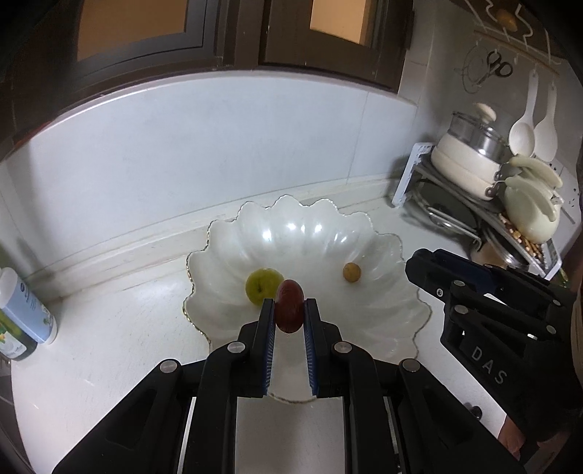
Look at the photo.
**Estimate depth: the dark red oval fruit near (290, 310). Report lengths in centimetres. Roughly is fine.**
~12 cm

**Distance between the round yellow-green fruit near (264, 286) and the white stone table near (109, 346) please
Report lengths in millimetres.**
~228 mm

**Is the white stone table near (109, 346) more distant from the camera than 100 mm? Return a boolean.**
True

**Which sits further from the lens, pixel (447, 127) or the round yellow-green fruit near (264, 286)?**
Pixel (447, 127)

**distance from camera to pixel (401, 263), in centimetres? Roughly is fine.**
~28 cm

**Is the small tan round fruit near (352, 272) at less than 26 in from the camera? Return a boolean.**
True

